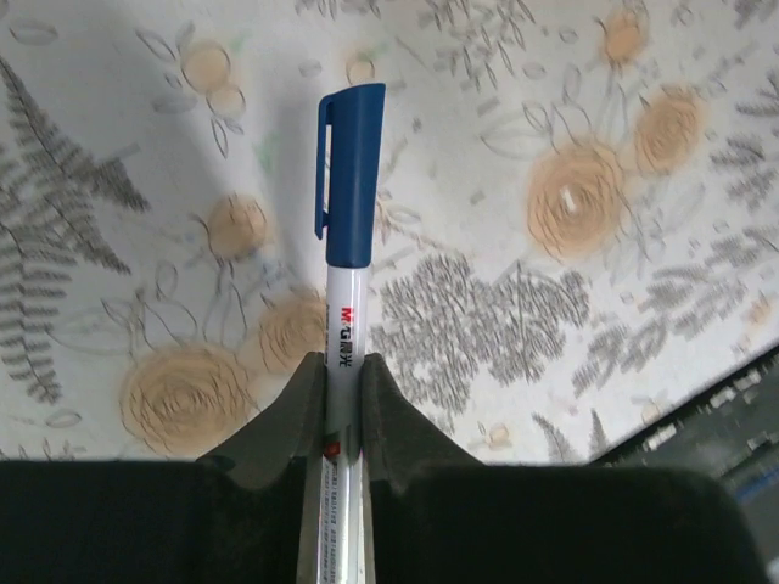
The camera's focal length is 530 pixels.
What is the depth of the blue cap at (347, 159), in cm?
11.4
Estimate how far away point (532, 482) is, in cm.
3.3
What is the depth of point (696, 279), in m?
0.207
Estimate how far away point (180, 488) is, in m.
0.033
